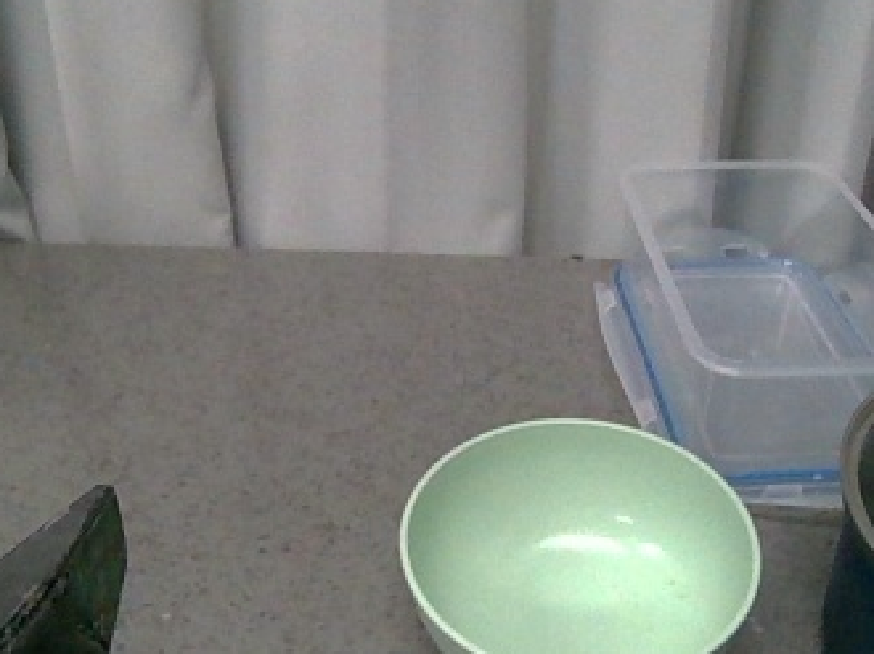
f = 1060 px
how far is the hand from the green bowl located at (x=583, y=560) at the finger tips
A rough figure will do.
Around 0.36 metres, I'd say.
